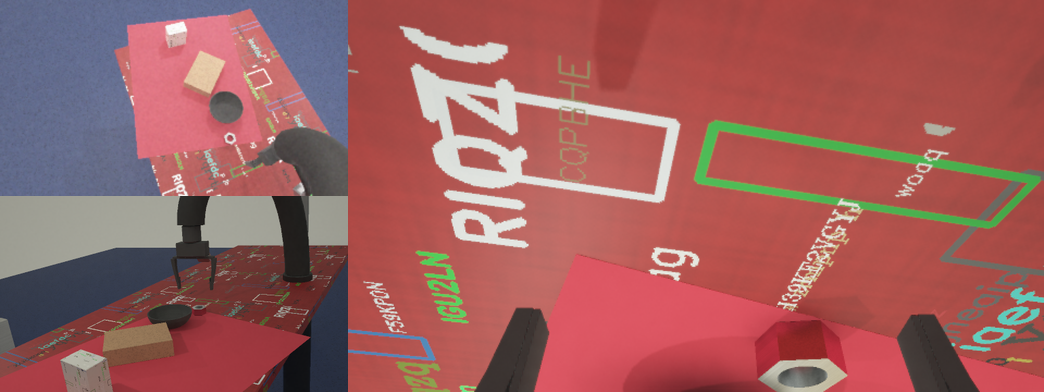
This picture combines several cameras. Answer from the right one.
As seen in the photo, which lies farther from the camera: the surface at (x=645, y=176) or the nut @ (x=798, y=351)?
That's the nut @ (x=798, y=351).

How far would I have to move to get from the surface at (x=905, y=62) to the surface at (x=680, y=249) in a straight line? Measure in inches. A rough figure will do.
Roughly 4 inches.

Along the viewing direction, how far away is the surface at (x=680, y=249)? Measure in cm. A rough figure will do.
The surface at (x=680, y=249) sits about 16 centimeters away.

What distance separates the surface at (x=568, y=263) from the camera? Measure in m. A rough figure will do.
Estimated at 0.17 meters.

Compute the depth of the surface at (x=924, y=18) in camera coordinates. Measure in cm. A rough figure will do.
I'd say 10 centimeters.

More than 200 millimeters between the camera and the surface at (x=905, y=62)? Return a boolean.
False

